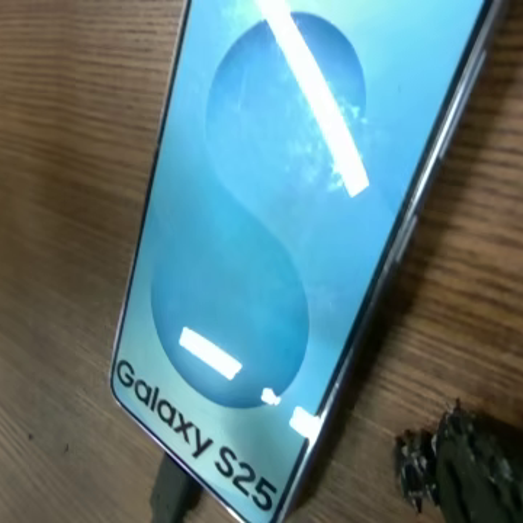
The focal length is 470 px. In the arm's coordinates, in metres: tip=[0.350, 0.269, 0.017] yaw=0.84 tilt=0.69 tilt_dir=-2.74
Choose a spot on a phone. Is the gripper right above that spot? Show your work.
Phone: pixel (323, 84)
Going straight down, the gripper lands at: (267, 394)
Gap right in the picture: about 0.012 m
Gap up in the picture: about 0.069 m
Picture right, in the arm's axes = (cos(yaw), sin(yaw)) = (cos(0.84), sin(0.84)) = (0.667, 0.745)
Picture up, in the arm's axes = (-sin(yaw), cos(yaw)) = (-0.745, 0.667)
Move = gap right * picture right + gap up * picture up = 0.012 * (0.667, 0.745) + 0.069 * (-0.745, 0.667) = (-0.043, 0.055) m
Target = tip + move = (0.350, 0.269) + (-0.043, 0.055) = (0.307, 0.324) m
Length of the move = sqrt((-0.043)^2 + 0.055^2) = 0.070 m
Lined up (within 0.02 m)? 0.070 >= 0.02, so no
